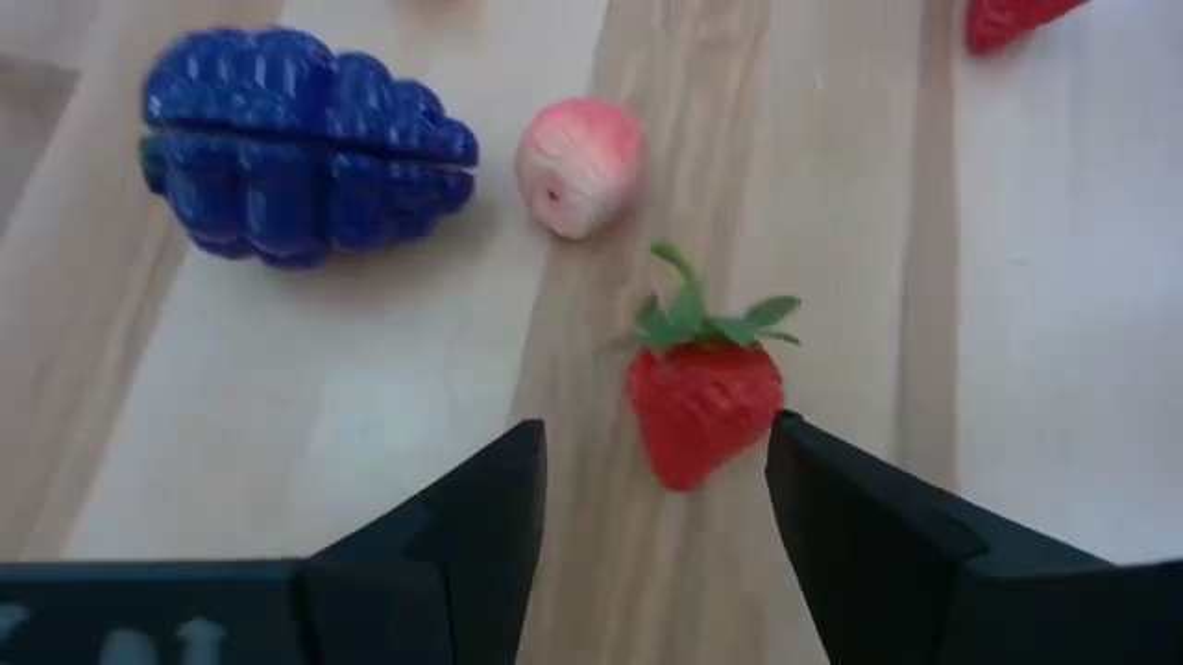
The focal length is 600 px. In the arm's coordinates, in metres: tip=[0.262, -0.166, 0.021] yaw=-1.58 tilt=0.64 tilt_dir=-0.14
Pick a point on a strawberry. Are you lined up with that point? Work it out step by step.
Strawberry: pixel (703, 392)
Where the gripper would land if lowered vertically: (633, 455)
Offset right in the image ≈ 0.010 m
Offset up in the image ≈ 0.009 m
Image right, in the arm's axes = (cos(yaw), sin(yaw)) = (cos(-1.58), sin(-1.58)) = (-0.009, -1.000)
Image up, in the arm's axes = (-sin(yaw), cos(yaw)) = (1.000, -0.009)
Move = offset right × image right + offset up × image up = 0.010 × (-0.009, -1.000) + 0.009 × (1.000, -0.009) = (0.009, -0.010) m
Target = tip + move = (0.262, -0.166) + (0.009, -0.010) = (0.271, -0.176) m
Distance to move = √(0.009² + (-0.010)²) = 0.013 m
Lined up (within 0.02 m)? 0.013 < 0.02, so yes
